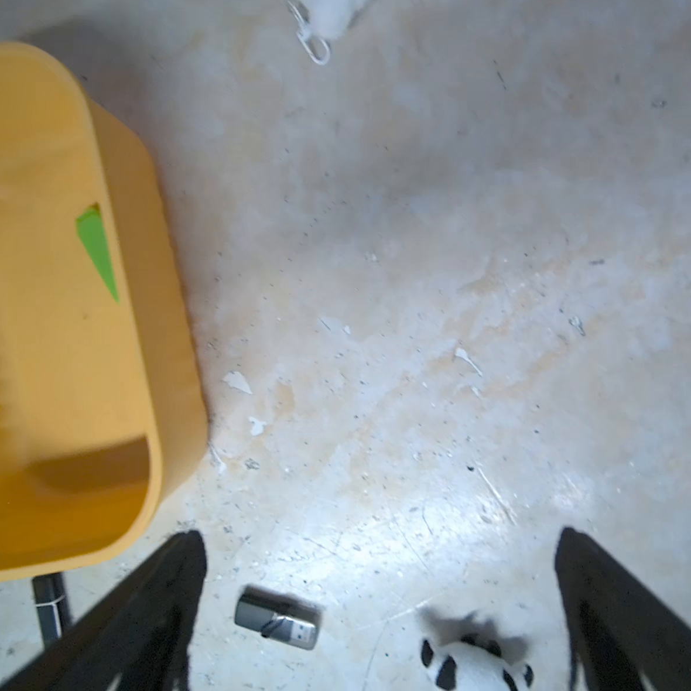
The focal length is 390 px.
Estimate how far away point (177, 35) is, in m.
0.250
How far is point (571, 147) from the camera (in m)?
0.223
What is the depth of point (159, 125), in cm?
25.4
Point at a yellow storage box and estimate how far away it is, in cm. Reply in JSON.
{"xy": [24, 367], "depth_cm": 27.0}
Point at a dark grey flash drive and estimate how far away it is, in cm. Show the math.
Location: (286, 621)
Endpoints: (236, 605), (318, 629)
Apparent span = √((318 - 236)² + (629 - 605)²) = 85 px
True span ≈ 5.4 cm
Depth = focal length × true span / apparent span = 390 × 5.4 / 85 = 24.8 cm
